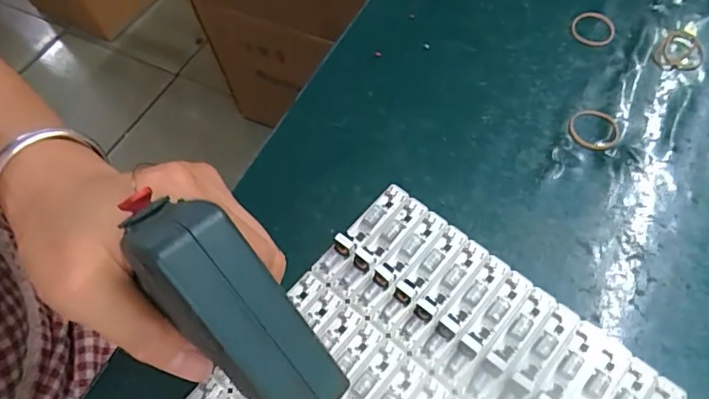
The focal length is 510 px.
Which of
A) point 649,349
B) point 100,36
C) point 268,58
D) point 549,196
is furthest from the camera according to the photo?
point 100,36

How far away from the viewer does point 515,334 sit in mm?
265

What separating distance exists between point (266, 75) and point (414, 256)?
2.839 ft

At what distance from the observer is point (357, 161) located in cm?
33.4

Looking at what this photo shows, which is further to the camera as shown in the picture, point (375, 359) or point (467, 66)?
point (467, 66)

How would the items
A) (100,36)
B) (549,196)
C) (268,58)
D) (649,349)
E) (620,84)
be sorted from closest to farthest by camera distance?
(649,349)
(549,196)
(620,84)
(268,58)
(100,36)

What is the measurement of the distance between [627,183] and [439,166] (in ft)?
0.378

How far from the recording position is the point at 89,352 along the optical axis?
0.348 metres

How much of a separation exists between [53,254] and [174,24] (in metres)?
1.363

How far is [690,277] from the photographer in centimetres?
27.3

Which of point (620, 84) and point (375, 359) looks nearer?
point (375, 359)

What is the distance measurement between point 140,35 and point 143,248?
142.4 centimetres

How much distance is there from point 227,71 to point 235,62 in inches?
2.32

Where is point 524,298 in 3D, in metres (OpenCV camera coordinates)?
(0.095, 0.055, 0.277)

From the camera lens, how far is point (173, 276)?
150 millimetres

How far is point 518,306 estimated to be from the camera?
10.78 inches

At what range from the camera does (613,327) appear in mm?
265

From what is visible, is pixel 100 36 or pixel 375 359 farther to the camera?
pixel 100 36

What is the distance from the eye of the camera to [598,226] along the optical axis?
0.291 m

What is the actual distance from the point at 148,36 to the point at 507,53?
4.171 ft

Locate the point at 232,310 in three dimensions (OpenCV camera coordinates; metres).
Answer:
(-0.038, 0.034, 0.158)

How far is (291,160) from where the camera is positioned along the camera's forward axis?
0.336m

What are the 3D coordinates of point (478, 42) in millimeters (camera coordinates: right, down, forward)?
(91, -114, 367)
